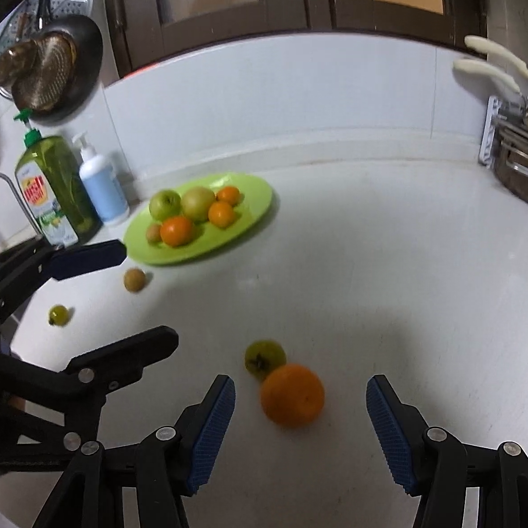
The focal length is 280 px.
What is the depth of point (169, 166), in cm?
42.6
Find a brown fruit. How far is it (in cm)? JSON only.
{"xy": [135, 281], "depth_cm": 27.0}
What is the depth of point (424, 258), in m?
0.273
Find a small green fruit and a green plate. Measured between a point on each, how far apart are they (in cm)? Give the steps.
Small green fruit: at (265, 358), depth ≈ 18.7 cm
Green plate: at (251, 203), depth ≈ 35.1 cm
Gap in the image plane ≈ 17.8 cm
Depth gap = 35.1 − 18.7 = 16.4 cm
Straight-line distance = √(gap in the image plane² + depth gap²) = √(17.8² + 16.4²) = 24.2 cm
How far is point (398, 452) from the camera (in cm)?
7.5
